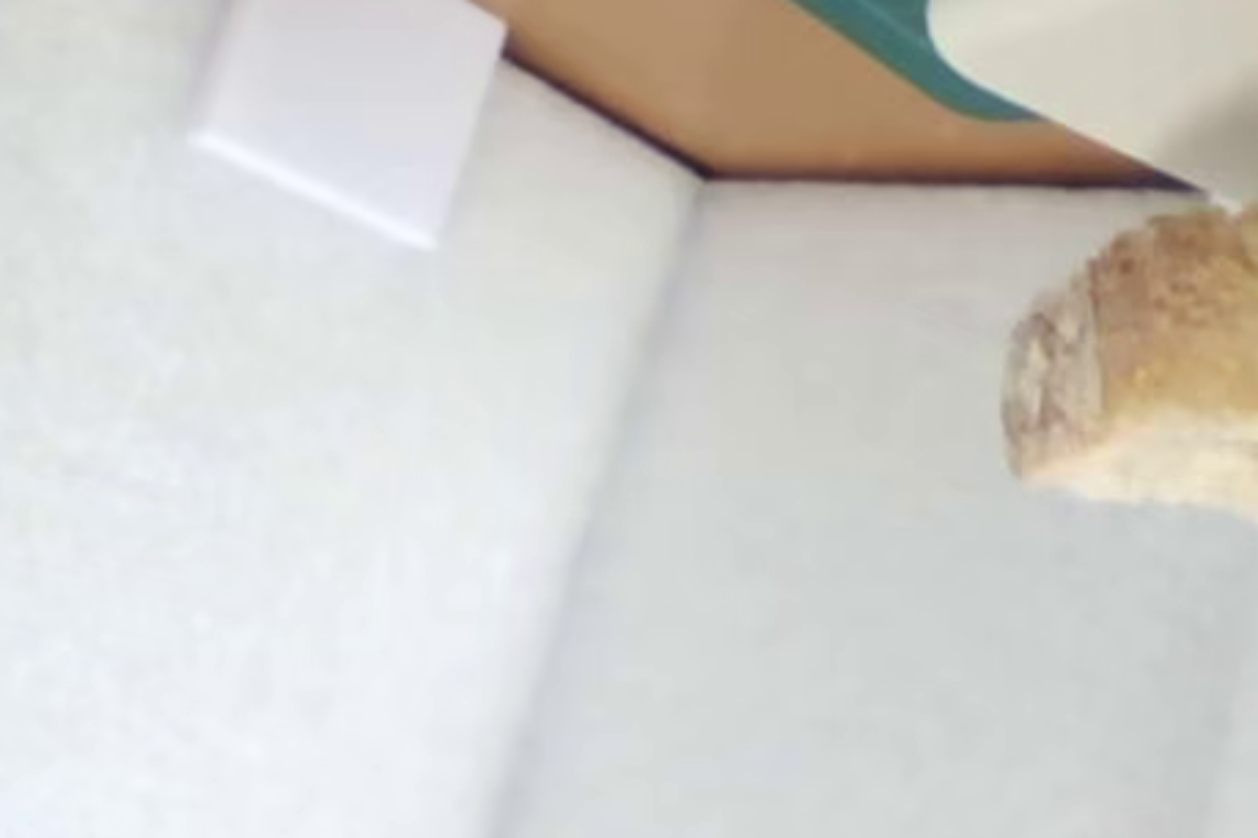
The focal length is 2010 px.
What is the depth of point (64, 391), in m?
0.497
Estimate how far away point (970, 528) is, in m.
0.514
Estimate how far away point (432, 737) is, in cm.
57.0
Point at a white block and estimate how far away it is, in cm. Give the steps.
Location: (352, 50)
Edge pixels: (226, 14), (473, 129)
Apparent size = sqrt((473 - 226)^2 + (129 - 14)^2) = 272 px
True size: about 7.7 cm
Distance = focal length * true size / apparent size = 2010 * 7.7 / 272 = 56.9 cm
